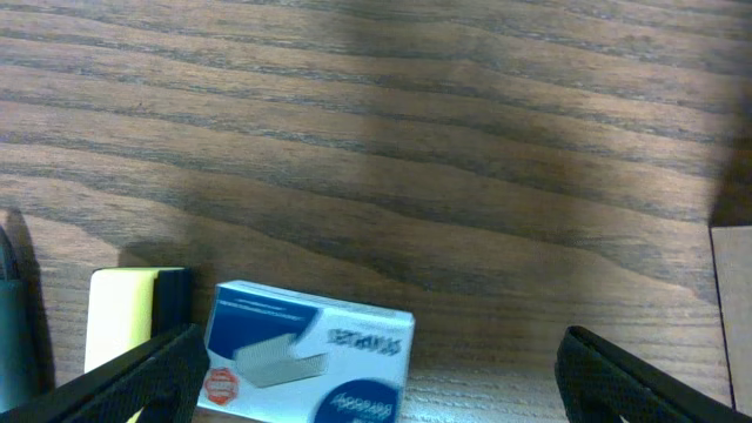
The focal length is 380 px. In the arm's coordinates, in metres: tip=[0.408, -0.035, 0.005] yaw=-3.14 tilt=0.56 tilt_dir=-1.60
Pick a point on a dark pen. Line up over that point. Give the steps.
Dark pen: pixel (19, 371)
Going straight down, the gripper lands at: (375, 346)
Offset right in the picture ≈ -0.094 m
Offset up in the picture ≈ -0.009 m
Picture right, in the arm's axes = (cos(yaw), sin(yaw)) = (cos(-3.14), sin(-3.14)) = (-1.000, -0.002)
Picture up, in the arm's axes = (-sin(yaw), cos(yaw)) = (0.002, -1.000)
Move = offset right × picture right + offset up × picture up = -0.094 × (-1.000, -0.002) + (-0.009) × (0.002, -1.000) = (0.094, 0.009) m
Target = tip + move = (0.408, -0.035) + (0.094, 0.009) = (0.502, -0.026) m
Distance to move = √(0.094² + 0.009²) = 0.094 m
Already lined up (within 0.02 m)? 0.094 ≥ 0.02, so no
